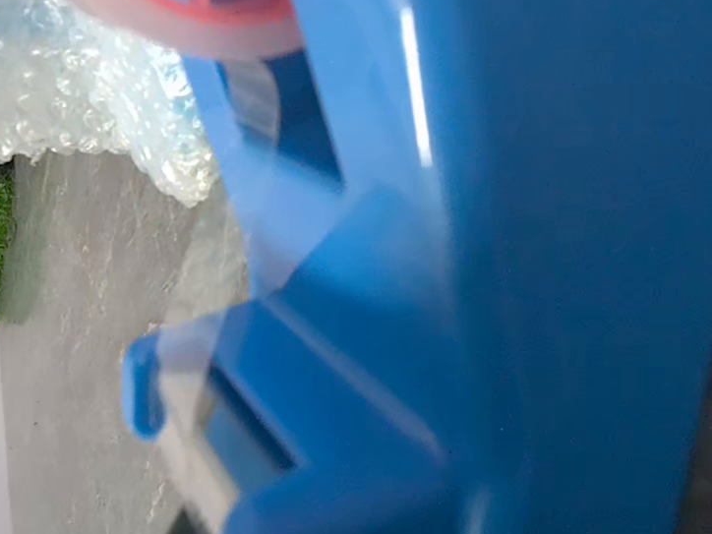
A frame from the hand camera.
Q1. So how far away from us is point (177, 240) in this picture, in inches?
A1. 8 inches

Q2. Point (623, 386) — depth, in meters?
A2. 0.06 meters

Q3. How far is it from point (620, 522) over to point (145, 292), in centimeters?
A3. 19 centimeters

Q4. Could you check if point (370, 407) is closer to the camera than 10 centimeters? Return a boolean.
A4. true

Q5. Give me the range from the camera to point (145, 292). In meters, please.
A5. 0.23 meters

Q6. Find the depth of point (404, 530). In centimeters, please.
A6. 6 centimeters

